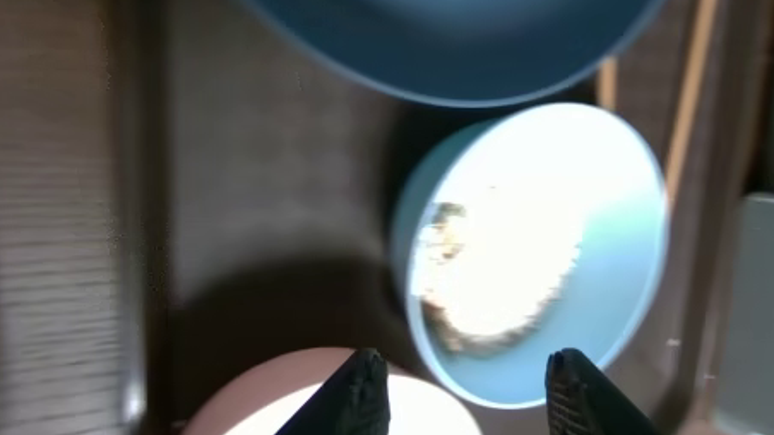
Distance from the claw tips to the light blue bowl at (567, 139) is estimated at 15.0 centimeters.
